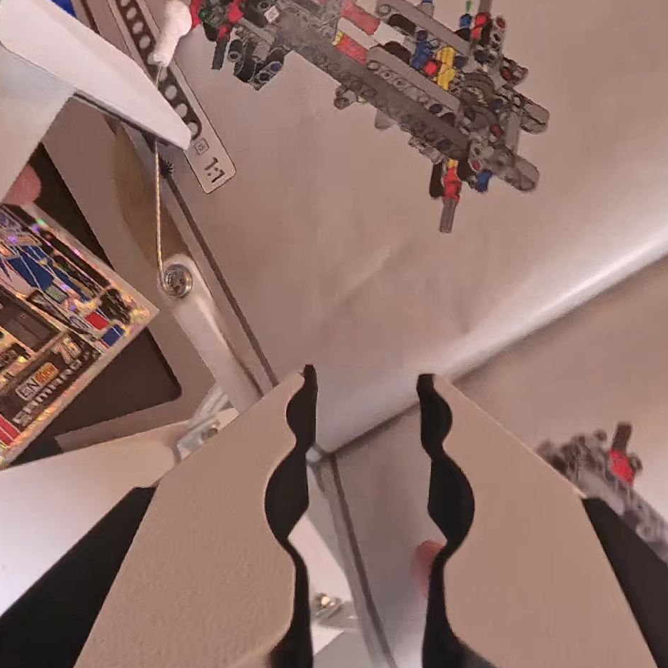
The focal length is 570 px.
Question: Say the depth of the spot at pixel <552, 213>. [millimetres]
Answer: It's roughly 170 millimetres from the lens.

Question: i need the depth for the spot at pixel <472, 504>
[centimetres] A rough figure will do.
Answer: 9 centimetres or so.

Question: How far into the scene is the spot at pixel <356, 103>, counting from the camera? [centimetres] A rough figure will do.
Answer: 20 centimetres.

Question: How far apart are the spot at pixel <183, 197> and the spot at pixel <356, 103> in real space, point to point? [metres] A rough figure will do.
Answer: 0.07 metres

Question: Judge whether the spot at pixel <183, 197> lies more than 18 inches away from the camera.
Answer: no

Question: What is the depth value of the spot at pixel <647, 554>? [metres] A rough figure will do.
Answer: Depth: 0.08 metres.

